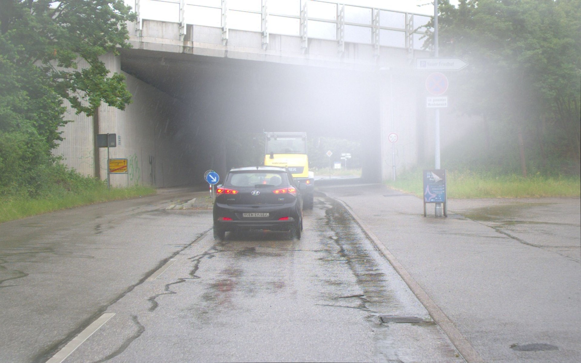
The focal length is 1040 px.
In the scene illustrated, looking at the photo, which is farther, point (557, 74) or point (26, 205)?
point (557, 74)

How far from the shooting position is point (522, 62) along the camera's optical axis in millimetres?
49371

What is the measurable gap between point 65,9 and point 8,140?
12271 millimetres

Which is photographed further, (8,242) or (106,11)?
(106,11)

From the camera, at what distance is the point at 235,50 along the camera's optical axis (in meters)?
56.2

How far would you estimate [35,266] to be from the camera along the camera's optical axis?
15.1 metres

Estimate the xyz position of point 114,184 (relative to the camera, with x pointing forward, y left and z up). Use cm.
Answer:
(5054, 849, -34)

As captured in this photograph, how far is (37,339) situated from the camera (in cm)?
868

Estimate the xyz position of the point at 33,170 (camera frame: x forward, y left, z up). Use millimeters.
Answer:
(35617, 8758, 263)

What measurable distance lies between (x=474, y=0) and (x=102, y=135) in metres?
21.2

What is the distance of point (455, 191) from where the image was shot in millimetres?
42130

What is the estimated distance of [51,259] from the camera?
16.0 m

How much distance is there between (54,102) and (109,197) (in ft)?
21.1

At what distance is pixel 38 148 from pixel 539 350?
95.2 feet

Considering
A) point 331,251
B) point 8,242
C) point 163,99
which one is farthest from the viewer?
point 163,99

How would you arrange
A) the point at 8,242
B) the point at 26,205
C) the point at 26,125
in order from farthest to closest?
the point at 26,125
the point at 26,205
the point at 8,242

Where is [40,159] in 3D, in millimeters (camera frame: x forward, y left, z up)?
(35596, 8528, 622)

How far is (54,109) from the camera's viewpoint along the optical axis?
38249mm

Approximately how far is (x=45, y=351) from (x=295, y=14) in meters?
51.3

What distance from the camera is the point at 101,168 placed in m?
53.1

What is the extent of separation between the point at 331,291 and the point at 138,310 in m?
2.72

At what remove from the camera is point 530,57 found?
45.0 metres

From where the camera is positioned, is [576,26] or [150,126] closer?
[576,26]
